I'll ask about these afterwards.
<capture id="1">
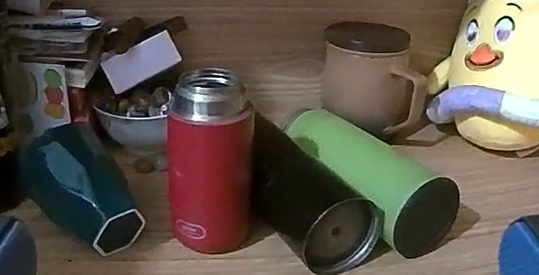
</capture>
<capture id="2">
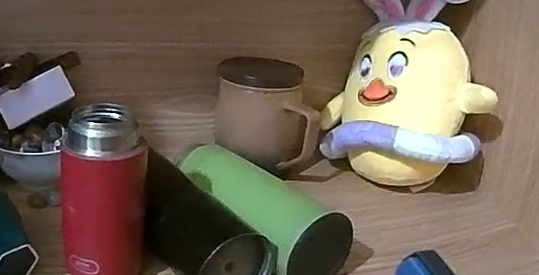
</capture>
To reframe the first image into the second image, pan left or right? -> Right.
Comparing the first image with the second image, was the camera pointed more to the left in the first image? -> Yes.
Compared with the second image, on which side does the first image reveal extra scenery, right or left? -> Left.
